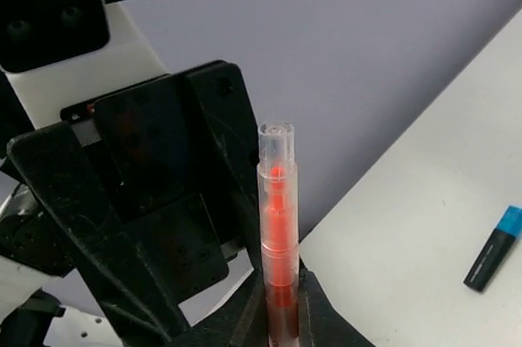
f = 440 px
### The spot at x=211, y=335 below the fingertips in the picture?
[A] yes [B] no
A

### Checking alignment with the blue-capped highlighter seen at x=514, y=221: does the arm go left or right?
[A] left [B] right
B

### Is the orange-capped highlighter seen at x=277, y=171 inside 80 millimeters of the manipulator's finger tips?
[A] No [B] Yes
B

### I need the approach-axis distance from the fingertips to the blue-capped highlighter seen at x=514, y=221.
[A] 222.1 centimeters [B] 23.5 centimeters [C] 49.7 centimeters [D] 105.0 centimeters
B

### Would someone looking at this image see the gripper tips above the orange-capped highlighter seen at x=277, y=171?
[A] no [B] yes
A

